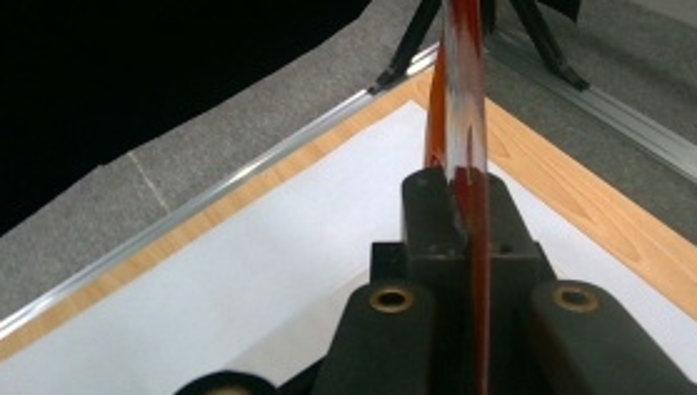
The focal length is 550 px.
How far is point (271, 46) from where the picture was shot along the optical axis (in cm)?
142.2

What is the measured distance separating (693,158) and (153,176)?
1316mm

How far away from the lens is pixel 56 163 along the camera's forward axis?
1.281 m

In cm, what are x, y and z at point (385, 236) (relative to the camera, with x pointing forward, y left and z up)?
(44.4, -3.2, -3.1)

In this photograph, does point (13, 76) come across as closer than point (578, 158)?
Yes

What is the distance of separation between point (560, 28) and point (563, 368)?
1.692 meters

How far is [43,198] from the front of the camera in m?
1.300

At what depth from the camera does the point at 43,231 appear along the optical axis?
4.579ft

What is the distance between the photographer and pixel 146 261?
487 millimetres

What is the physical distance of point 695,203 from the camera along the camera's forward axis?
1129mm

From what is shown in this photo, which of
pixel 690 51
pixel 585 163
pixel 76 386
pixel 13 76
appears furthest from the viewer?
pixel 690 51

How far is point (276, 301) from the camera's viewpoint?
0.428 metres

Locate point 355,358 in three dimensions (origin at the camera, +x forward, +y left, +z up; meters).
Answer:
(0.062, -0.001, -0.018)

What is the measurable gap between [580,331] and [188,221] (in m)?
0.476

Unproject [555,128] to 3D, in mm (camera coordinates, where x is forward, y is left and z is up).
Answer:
(1333, -529, 175)

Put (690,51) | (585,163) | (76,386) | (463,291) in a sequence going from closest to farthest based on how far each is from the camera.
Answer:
(463,291) → (76,386) → (585,163) → (690,51)

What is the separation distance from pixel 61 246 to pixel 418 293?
146.0cm

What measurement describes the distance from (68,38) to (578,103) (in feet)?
3.854

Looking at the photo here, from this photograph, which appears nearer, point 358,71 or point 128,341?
point 128,341

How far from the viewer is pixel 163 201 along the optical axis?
54.38 inches

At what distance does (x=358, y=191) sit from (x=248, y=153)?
0.985 meters

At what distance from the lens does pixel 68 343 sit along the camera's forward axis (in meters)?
0.442
